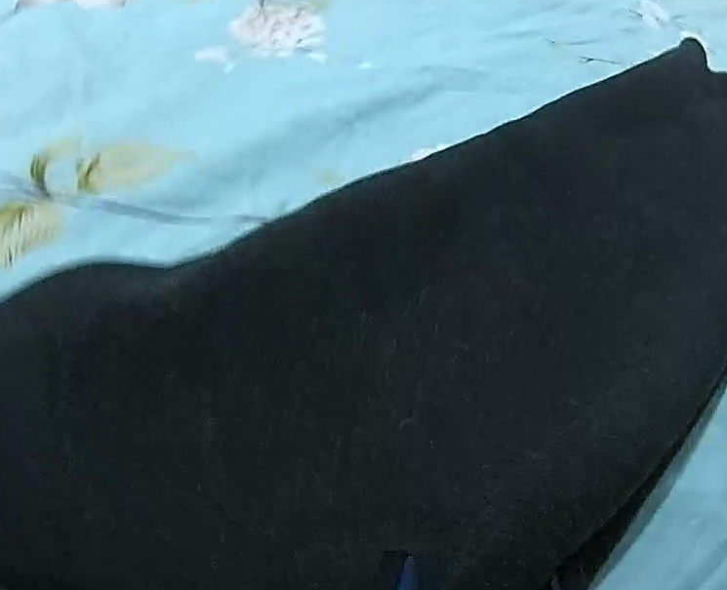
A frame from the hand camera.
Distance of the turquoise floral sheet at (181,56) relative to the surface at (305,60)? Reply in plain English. The segment joining the surface at (305,60) and the turquoise floral sheet at (181,56) has a length of 6.0cm.
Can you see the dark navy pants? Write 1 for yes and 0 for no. 1
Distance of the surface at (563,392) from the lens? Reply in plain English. The distance between the lens and the surface at (563,392) is 15.0cm.
